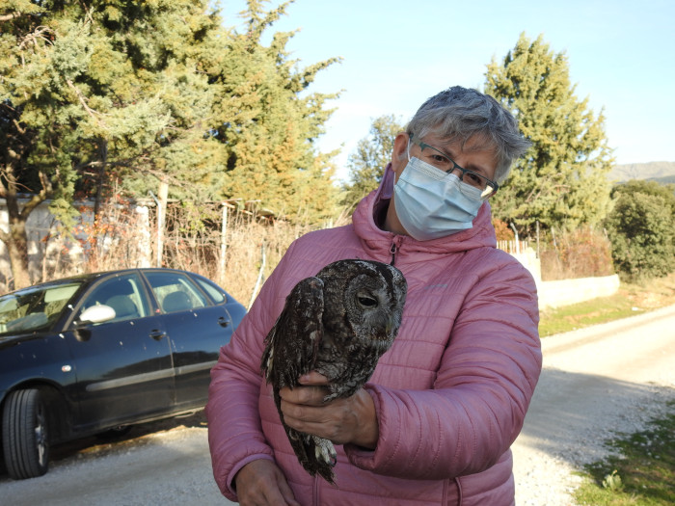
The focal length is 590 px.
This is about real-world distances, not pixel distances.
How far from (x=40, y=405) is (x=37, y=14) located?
913cm

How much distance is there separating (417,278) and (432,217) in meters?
0.32

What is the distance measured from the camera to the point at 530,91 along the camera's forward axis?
121 feet

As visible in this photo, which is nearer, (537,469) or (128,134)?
(537,469)

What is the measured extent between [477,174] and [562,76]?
3904 cm

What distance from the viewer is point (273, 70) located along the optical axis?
29000mm

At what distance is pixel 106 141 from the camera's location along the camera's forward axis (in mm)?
14016

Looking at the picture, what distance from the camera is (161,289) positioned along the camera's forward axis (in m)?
7.75

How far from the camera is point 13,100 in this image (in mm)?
11211

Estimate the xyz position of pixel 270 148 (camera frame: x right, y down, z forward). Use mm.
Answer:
(-3078, -4784, 27141)

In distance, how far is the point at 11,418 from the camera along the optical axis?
235 inches

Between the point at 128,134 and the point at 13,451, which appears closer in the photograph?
the point at 13,451

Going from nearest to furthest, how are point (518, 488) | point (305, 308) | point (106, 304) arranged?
point (305, 308)
point (518, 488)
point (106, 304)

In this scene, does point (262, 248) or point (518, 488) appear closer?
point (518, 488)

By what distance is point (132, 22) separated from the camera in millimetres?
13523

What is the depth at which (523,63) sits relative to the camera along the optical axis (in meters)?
36.8

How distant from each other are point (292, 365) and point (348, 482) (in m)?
0.51

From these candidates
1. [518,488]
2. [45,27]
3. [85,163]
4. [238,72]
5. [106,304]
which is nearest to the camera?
[518,488]

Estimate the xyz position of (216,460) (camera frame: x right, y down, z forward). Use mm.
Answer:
(-434, 744, 2119)

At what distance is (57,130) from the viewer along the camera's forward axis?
12641 millimetres

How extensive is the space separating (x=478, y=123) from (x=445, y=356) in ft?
2.96

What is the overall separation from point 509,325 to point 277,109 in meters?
28.2

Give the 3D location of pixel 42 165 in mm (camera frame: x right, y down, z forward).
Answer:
(-6376, -1899, 12789)
